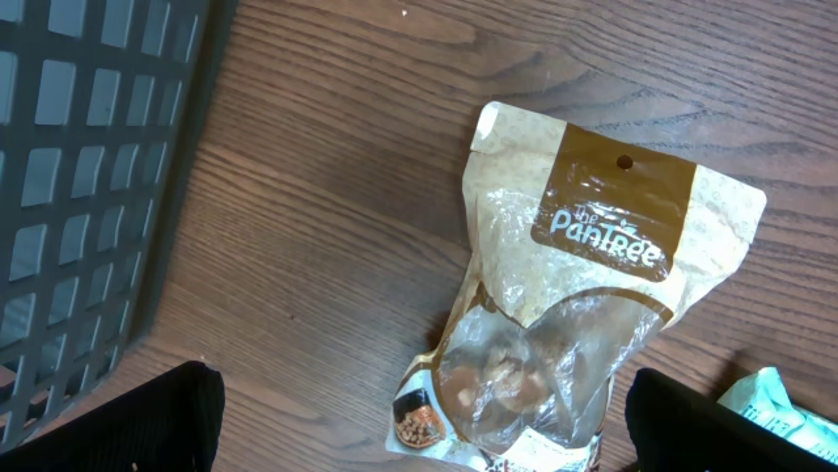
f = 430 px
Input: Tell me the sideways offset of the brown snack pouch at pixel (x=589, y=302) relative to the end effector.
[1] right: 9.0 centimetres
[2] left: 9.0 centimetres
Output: [1]
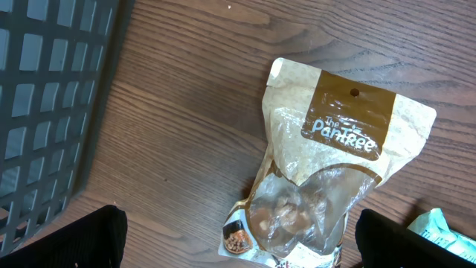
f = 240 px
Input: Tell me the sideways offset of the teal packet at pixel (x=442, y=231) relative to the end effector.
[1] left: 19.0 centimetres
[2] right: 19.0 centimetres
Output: [2]
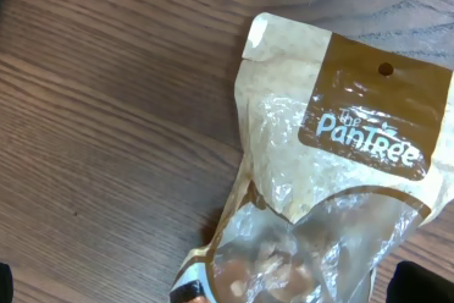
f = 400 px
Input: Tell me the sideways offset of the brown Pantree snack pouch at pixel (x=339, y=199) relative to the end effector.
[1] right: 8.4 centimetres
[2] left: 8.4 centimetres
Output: [1]
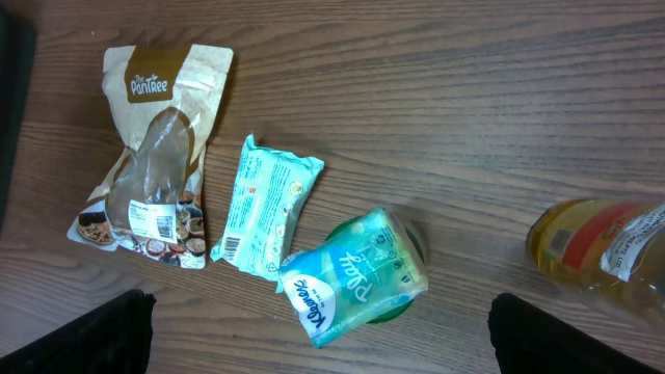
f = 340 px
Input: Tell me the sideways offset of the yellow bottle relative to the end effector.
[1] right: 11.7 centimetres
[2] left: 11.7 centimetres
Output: [1]
